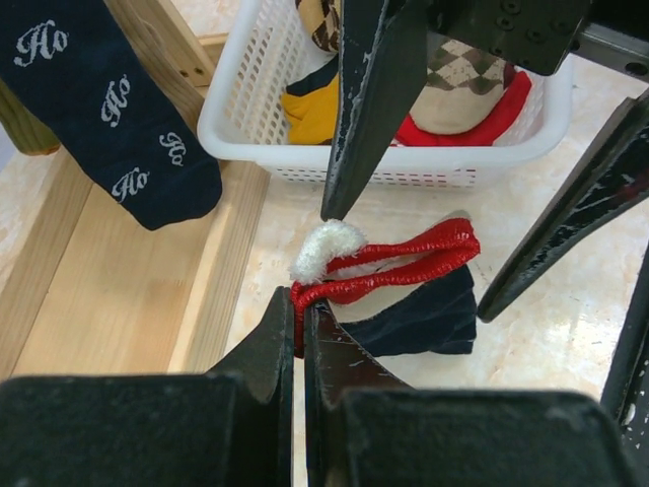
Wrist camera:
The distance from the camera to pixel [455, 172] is 32.6 centimeters.
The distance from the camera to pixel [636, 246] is 33.0 centimeters.
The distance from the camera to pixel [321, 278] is 12.4 centimeters.
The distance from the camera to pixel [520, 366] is 31.5 centimeters.
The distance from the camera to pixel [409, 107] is 15.2 centimeters.
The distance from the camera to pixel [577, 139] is 37.5 centimeters.
